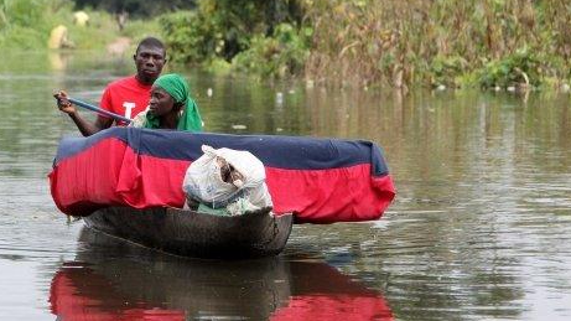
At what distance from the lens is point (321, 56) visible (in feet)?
133

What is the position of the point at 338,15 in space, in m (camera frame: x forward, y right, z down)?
(39.19, 1.06, -2.87)

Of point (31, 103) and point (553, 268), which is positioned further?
point (31, 103)

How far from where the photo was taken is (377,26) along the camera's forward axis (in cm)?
3778

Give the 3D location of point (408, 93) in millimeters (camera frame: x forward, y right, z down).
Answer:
(35858, 2220, -1212)

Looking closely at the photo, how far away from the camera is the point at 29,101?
34509 mm

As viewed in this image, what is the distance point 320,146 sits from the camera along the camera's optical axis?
44.0 ft

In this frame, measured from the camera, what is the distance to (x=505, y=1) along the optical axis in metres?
38.4

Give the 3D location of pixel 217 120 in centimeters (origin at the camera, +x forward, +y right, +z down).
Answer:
(2876, -99, -58)

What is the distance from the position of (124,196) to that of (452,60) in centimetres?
2538

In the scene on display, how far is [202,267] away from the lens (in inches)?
508

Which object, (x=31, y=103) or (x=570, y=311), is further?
(x=31, y=103)

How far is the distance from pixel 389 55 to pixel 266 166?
2472 cm

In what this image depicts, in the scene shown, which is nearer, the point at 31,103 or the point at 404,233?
the point at 404,233

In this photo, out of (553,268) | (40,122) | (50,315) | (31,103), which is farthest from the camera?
(31,103)

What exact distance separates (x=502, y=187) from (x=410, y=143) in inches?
213

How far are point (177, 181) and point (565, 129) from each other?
1395cm

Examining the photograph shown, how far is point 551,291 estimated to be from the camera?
11.9m

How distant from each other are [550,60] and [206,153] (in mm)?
25796

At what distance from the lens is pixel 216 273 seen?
1266cm

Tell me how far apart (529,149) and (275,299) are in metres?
11.9

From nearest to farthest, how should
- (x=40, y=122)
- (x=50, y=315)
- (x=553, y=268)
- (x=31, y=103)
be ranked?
1. (x=50, y=315)
2. (x=553, y=268)
3. (x=40, y=122)
4. (x=31, y=103)

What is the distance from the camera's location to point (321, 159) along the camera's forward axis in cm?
1341
